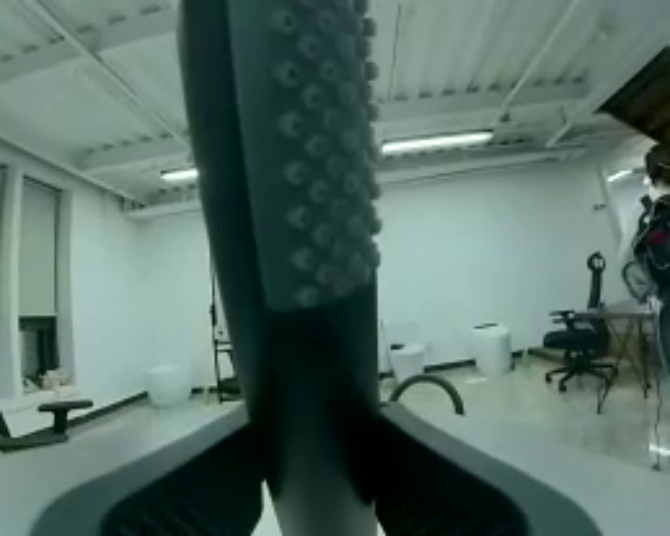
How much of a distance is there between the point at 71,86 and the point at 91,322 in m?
2.705

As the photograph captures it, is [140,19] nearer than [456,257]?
Yes

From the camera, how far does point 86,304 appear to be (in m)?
4.043

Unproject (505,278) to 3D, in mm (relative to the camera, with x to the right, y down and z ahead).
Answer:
(2216, 164, 4895)

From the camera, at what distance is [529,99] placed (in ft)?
11.419

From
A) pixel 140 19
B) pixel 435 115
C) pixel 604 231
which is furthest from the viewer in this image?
pixel 604 231

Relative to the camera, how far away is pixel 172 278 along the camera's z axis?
5.111m

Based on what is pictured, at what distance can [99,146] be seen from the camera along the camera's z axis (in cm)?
363.5

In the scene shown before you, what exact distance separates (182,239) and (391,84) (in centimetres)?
347.0

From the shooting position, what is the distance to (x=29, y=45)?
6.483ft

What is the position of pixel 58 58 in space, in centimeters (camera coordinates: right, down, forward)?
(-181.8, -132.5, 199.9)

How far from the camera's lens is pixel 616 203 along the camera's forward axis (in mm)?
4807

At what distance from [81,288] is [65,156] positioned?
4.865ft

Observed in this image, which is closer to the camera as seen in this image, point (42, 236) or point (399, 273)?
point (42, 236)

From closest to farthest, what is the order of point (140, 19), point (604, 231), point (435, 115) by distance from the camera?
point (140, 19) < point (435, 115) < point (604, 231)

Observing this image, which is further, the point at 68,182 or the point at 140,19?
the point at 68,182

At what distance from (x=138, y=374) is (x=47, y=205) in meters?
2.434

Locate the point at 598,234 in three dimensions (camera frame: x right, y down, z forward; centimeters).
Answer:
(363.0, -38.6, 481.7)

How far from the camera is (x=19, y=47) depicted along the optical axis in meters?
1.962

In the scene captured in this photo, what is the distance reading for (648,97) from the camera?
10.574ft

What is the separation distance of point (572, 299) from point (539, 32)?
3.529m

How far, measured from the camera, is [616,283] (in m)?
4.762

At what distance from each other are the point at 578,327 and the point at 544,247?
68.59 inches
